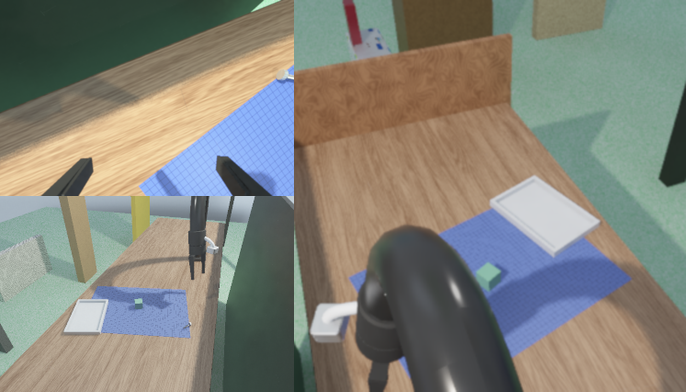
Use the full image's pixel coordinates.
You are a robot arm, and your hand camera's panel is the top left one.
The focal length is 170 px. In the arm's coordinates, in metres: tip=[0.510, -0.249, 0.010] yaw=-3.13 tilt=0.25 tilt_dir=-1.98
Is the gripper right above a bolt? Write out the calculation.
Bolt: pixel (285, 75)
Going straight down, the gripper lands at: (146, 139)
Gap right in the picture: about 0.188 m
Gap up in the picture: about 0.084 m
Picture right, in the arm's axes = (cos(yaw), sin(yaw)) = (cos(-3.13), sin(-3.13)) = (-1.000, -0.012)
Picture up, in the arm's axes = (-sin(yaw), cos(yaw)) = (0.012, -1.000)
Move = gap right * picture right + gap up * picture up = 0.188 * (-1.000, -0.012) + 0.084 * (0.012, -1.000) = (-0.187, -0.086) m
Goal = tip + move = (0.510, -0.249) + (-0.187, -0.086) = (0.323, -0.335) m
Distance to move = sqrt((-0.187)^2 + (-0.086)^2) = 0.206 m
Lined up (within 0.02 m)? 0.206 >= 0.02, so no
